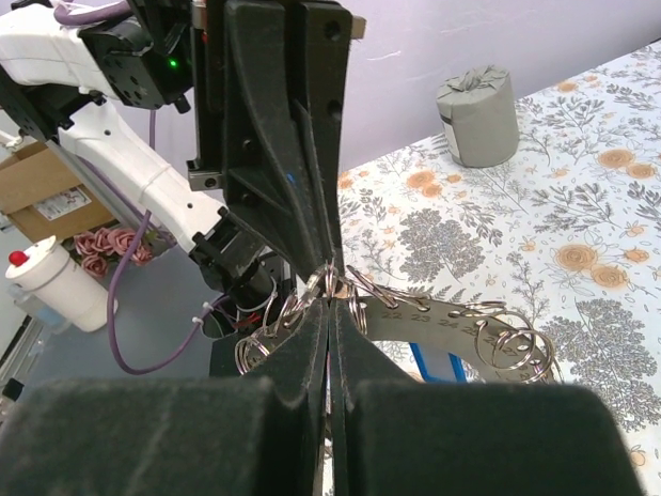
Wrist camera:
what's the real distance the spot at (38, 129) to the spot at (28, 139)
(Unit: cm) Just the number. 87.4
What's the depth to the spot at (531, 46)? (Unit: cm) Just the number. 74.1
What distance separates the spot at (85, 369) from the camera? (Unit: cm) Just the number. 67.1
